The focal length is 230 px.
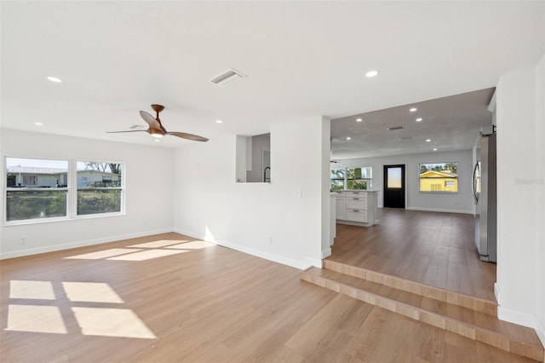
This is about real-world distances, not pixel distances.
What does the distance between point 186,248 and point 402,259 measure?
14.0ft

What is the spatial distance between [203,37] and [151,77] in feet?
3.18

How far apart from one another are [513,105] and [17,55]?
175 inches

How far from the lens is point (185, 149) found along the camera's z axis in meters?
6.37

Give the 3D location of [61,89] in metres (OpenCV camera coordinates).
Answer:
(-2.40, -1.04, 2.58)

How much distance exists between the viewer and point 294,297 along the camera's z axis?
2.89 m

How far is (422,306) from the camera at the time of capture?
2488 mm

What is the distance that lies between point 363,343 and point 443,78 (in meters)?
2.68

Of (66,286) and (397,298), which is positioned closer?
(397,298)

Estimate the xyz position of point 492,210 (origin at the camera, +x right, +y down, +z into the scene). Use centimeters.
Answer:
(312, 42, 320)

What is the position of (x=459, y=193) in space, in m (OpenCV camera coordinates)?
(7.04, 0.43, 8.52)

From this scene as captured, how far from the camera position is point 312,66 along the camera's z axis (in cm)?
206

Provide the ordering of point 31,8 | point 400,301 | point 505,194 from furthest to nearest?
1. point 400,301
2. point 505,194
3. point 31,8

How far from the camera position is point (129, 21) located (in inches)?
58.3

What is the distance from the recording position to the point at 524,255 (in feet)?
6.95

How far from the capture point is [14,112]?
3369mm

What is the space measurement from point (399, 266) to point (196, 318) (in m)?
2.81

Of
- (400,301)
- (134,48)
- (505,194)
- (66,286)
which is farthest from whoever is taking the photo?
(66,286)

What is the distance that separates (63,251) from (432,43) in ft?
22.9

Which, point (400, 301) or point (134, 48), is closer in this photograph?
point (134, 48)

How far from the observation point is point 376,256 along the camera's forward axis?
3.72m

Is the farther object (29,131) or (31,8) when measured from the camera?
(29,131)

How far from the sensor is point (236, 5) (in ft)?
4.42
